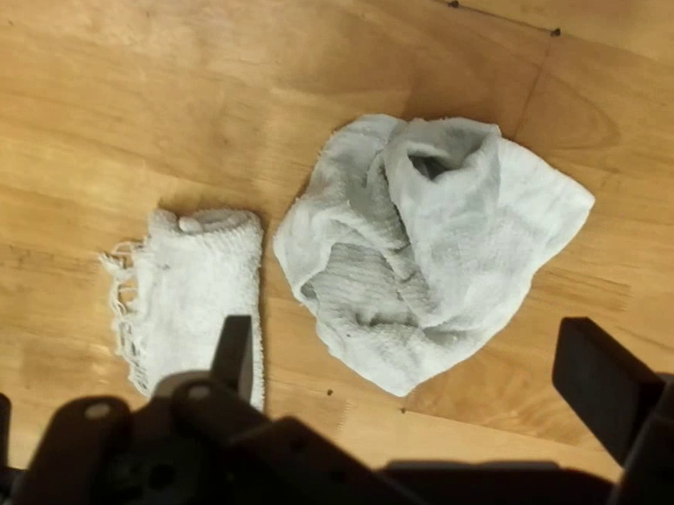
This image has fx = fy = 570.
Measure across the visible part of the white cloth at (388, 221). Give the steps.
True span ≈ 17.5 cm
Opposite edges: (314, 168), (515, 312)
Span in pixels = √((515 − 314)² + (312 − 168)²) = 247 px
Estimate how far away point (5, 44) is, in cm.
36.3
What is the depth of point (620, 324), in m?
0.438
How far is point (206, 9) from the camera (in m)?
0.352
